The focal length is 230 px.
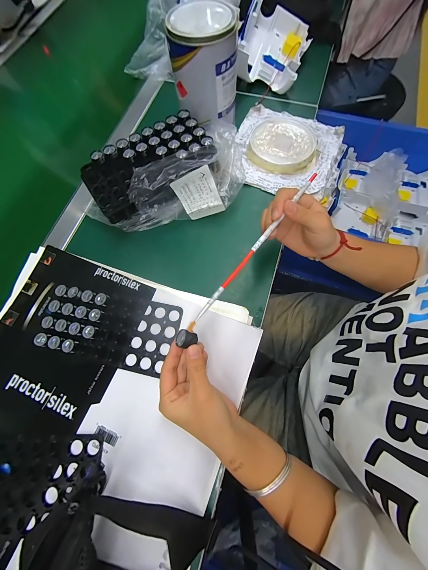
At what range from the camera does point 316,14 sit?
518 millimetres

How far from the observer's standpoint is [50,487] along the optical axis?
0.270 meters

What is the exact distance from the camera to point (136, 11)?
1.084 m

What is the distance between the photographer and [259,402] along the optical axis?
0.474 m

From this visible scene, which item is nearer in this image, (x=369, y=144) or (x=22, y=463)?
(x=22, y=463)

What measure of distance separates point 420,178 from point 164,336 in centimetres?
93.3

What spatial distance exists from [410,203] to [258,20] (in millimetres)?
590

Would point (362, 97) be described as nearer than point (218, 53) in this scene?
No

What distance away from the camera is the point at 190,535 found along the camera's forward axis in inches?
9.29

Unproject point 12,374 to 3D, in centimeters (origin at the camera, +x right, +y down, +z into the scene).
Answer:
(-28.4, 12.7, 32.0)

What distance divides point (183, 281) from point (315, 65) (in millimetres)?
569

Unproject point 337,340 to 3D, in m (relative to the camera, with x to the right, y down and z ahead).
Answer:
(0.183, 0.083, 0.337)

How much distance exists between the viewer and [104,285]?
13.74 inches

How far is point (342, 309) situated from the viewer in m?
0.476

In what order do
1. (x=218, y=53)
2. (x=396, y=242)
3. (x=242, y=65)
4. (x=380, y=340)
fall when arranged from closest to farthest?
(x=380, y=340) → (x=218, y=53) → (x=242, y=65) → (x=396, y=242)

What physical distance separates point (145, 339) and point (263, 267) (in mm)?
208

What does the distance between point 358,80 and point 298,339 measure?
2.829 feet

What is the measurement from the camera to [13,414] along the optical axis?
0.986ft

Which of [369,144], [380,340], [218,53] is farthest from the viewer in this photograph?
[369,144]

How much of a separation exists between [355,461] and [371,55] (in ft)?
3.389

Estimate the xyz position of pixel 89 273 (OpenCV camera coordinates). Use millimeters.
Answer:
(-197, -18, 358)

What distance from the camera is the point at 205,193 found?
0.349 meters

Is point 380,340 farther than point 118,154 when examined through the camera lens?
No
